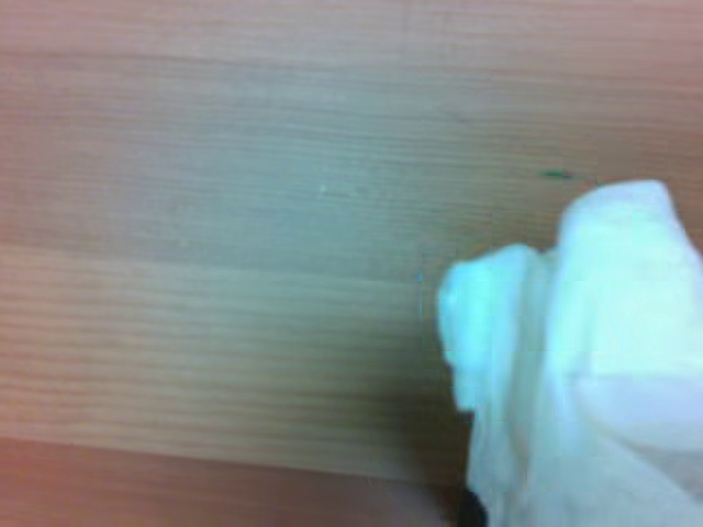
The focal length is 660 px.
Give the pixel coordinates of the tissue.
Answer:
[581,363]

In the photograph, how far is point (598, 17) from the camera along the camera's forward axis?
14.6 centimetres

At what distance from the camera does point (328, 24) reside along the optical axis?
0.484ft
